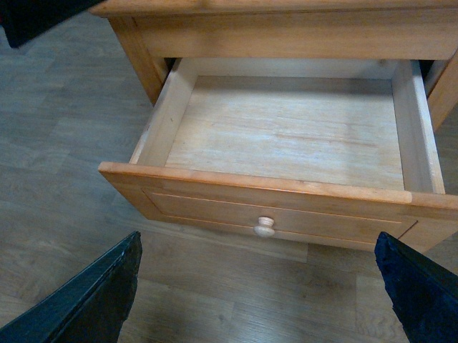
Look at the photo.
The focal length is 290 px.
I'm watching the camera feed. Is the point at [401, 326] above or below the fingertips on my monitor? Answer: Below.
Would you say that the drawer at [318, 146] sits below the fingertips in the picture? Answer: No.
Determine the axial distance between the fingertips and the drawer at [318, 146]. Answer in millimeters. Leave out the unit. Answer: 294
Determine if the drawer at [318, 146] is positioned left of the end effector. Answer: No.
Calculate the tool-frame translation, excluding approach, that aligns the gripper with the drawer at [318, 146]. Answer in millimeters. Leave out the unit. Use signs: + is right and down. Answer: [118, 98]
